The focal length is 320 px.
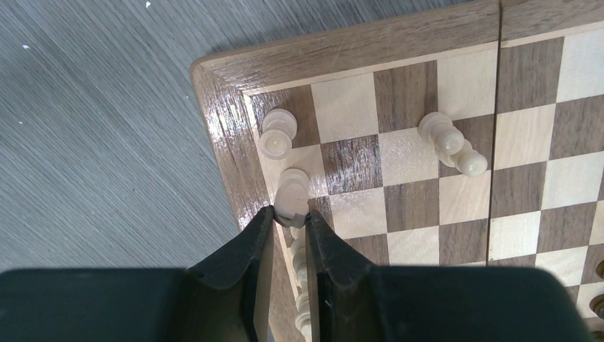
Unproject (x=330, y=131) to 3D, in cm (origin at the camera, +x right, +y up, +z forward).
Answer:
(1.4, 2.0, 16.3)

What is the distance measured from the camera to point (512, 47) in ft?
0.483

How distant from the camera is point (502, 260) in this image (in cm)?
19.6

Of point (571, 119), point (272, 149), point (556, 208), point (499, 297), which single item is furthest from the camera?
point (556, 208)

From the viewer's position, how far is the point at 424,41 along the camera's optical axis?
0.146 metres

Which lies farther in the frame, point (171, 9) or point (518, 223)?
point (518, 223)

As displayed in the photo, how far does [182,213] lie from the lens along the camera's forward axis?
21.1 cm

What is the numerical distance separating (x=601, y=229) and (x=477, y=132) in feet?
0.337

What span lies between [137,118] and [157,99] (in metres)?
0.018

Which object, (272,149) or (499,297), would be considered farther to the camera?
(272,149)

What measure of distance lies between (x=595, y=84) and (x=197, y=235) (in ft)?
0.778

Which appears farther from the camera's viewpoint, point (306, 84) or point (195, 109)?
point (195, 109)

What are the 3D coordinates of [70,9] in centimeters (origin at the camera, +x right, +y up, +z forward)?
(-12.0, 8.4, 16.2)

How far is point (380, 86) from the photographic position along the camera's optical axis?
0.155 meters

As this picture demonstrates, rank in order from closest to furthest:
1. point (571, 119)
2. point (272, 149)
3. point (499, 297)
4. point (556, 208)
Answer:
point (499, 297) → point (272, 149) → point (571, 119) → point (556, 208)

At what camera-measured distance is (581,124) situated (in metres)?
0.162

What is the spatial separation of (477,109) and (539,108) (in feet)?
0.099

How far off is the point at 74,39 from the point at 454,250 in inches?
9.68

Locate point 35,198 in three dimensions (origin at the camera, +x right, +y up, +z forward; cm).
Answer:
(-17.7, -1.8, 20.6)

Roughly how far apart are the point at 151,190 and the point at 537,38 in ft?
0.734

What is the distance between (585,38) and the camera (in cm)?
14.6

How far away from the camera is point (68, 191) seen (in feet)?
0.670

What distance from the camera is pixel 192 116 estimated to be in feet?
0.609
